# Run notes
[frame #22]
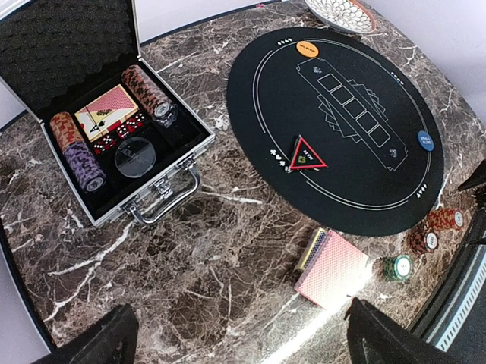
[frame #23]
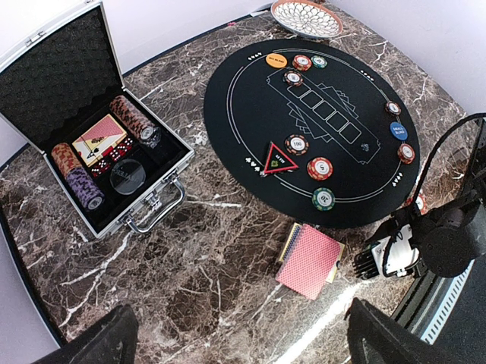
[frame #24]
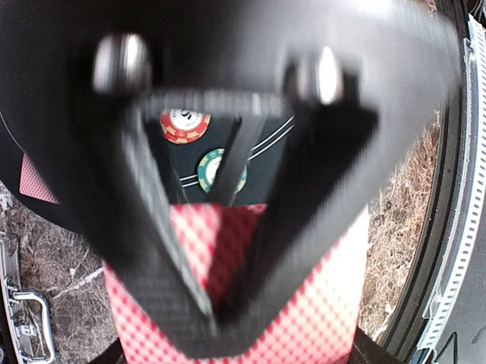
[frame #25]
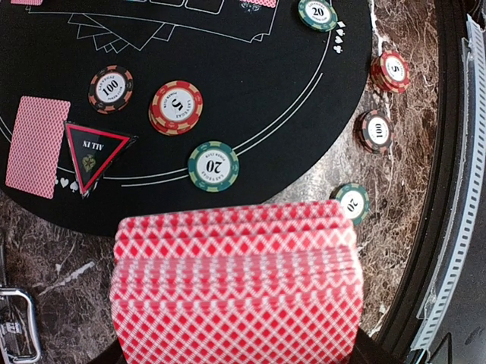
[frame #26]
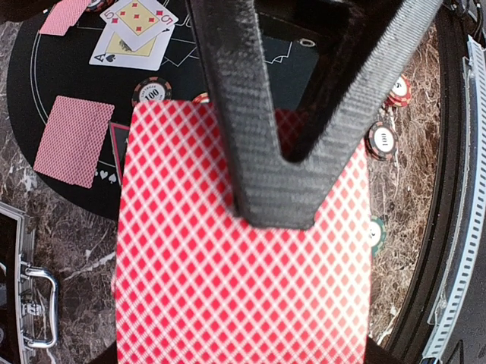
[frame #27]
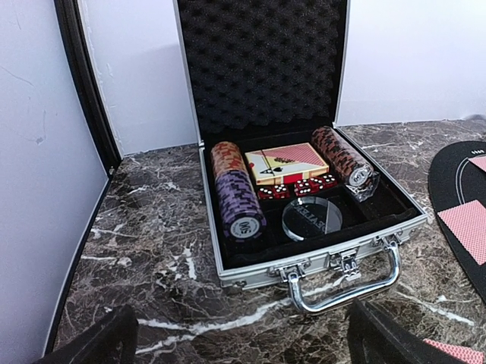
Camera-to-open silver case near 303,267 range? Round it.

19 cm

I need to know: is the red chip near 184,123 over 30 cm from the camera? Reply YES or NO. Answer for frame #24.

NO

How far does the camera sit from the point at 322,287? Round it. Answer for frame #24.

5 cm

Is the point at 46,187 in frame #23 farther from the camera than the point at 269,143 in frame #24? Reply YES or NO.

YES

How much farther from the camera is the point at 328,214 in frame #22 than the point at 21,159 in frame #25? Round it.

18 cm

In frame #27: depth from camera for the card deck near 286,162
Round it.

31 cm

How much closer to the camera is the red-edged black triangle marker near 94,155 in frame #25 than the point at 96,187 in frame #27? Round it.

23 cm

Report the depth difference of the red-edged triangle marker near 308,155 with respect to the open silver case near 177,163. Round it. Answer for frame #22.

5 cm

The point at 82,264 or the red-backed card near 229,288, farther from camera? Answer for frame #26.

the point at 82,264

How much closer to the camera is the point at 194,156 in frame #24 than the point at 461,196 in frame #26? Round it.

4 cm

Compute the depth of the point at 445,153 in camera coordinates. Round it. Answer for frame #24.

24 cm

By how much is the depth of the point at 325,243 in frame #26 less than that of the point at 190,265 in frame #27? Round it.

18 cm

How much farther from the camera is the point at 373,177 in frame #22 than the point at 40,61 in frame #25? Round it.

22 cm

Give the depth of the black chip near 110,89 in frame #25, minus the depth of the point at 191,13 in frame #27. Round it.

-5 cm

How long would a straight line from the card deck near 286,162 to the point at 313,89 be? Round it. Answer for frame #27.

12 cm

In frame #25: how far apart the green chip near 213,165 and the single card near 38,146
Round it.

16 cm

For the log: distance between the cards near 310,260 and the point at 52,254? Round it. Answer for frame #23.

41 cm

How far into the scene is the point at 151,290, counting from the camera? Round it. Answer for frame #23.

35 cm

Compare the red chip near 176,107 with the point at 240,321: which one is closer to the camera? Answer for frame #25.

the point at 240,321

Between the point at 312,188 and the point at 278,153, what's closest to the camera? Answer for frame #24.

the point at 312,188

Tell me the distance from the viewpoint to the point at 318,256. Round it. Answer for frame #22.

31 cm

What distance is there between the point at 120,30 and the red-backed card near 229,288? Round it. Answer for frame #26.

31 cm

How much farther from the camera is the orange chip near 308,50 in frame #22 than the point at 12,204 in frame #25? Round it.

30 cm

